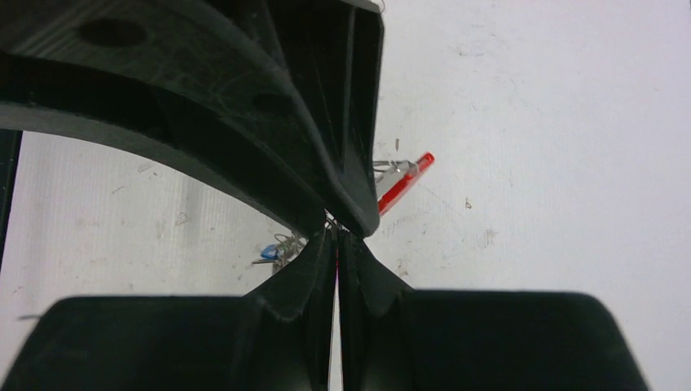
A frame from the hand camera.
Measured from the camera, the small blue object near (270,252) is 33 centimeters away.
